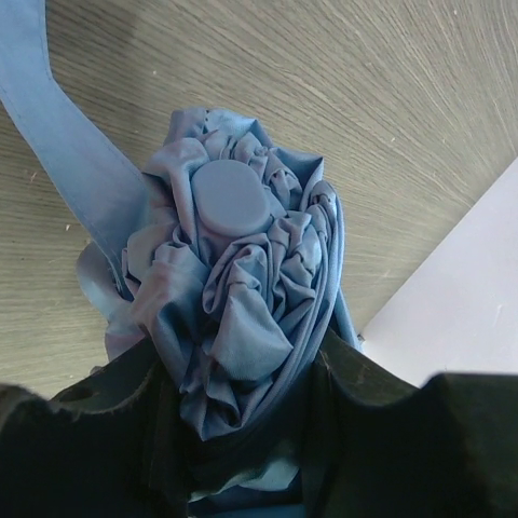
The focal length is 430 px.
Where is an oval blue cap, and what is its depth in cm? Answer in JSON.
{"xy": [231, 204], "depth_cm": 9.7}
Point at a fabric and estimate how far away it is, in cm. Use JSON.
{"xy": [236, 307], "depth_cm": 8.2}
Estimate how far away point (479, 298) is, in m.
0.649
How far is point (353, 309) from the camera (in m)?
0.593
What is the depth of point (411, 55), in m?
0.267
